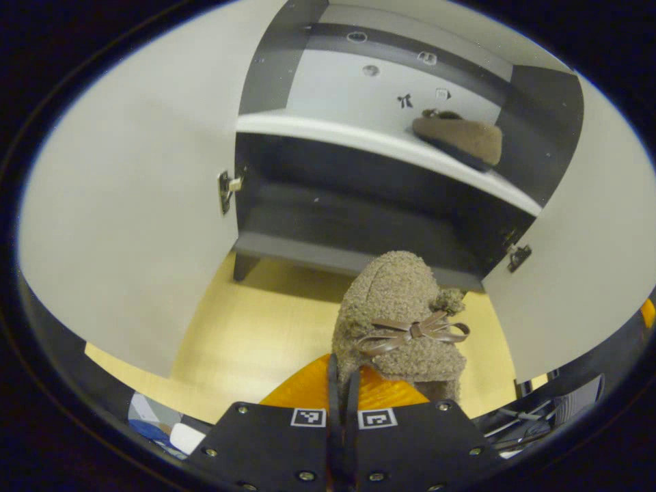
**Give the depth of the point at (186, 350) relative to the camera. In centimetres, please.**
It's about 23.1 cm away.

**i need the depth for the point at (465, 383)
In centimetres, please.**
It's 22.8 cm away.

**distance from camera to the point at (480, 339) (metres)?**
Looks like 0.292 m.

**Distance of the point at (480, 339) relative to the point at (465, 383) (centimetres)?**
About 10.3 cm.

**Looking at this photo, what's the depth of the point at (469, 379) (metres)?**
I'd estimate 0.232 m.

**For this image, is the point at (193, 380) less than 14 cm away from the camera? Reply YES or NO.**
NO

